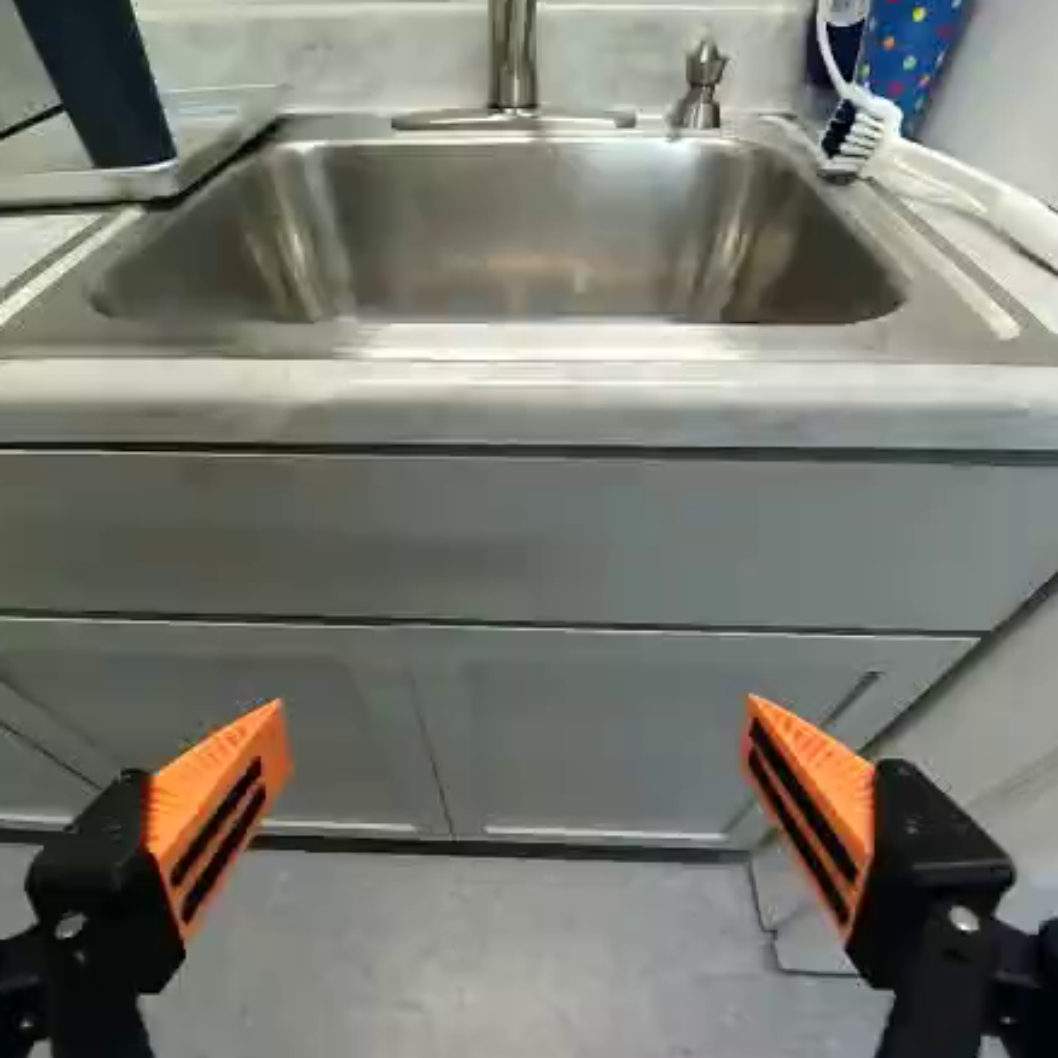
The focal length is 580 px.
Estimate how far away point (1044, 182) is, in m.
0.437
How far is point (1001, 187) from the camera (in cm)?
39.9
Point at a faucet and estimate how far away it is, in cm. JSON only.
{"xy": [513, 47], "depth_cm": 60.8}
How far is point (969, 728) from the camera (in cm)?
48.7
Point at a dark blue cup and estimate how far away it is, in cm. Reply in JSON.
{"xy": [102, 71], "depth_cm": 44.0}
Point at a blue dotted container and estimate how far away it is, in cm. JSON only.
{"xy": [919, 42], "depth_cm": 50.6}
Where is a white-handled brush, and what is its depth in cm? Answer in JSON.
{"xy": [1015, 218], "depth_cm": 38.5}
